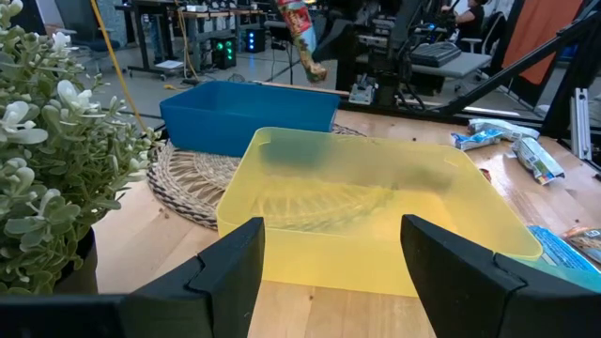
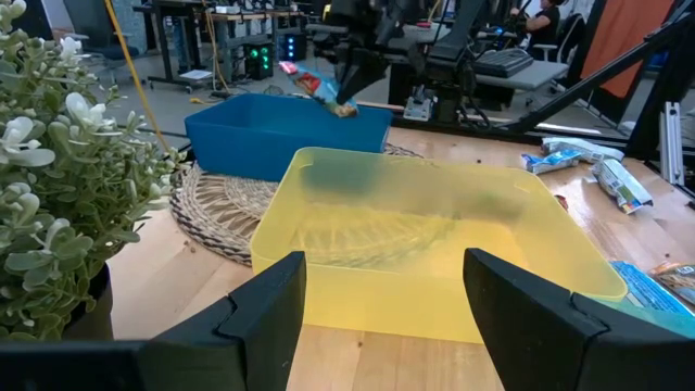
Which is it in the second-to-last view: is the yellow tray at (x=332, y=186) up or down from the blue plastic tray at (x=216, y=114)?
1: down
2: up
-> 1
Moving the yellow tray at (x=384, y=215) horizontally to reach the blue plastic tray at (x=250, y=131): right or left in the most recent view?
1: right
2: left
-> 2
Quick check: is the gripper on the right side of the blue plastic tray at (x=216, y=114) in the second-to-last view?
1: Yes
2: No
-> 1
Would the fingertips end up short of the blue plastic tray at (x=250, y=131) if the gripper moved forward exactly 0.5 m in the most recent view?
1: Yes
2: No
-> 2
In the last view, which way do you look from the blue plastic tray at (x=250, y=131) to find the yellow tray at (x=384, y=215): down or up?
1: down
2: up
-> 1
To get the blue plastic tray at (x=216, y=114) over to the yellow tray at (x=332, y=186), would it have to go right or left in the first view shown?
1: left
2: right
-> 2
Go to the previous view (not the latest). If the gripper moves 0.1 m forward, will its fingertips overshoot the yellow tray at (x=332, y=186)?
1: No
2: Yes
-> 1
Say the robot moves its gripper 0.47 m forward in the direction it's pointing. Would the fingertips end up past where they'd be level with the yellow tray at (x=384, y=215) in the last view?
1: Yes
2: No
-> 1
